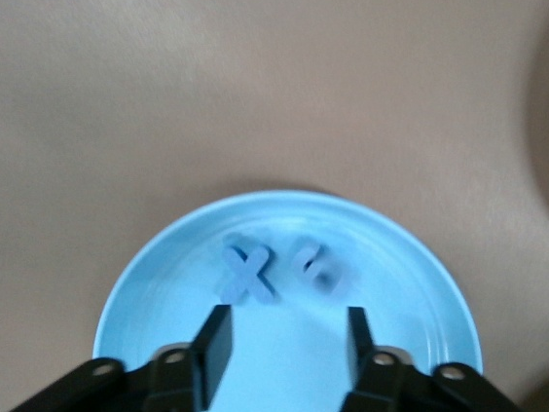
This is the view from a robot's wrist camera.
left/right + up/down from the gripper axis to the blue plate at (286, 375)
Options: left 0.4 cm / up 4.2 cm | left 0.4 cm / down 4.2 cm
left 0.4 cm / down 4.2 cm
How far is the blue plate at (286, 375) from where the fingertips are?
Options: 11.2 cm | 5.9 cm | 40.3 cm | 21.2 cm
5.9 cm
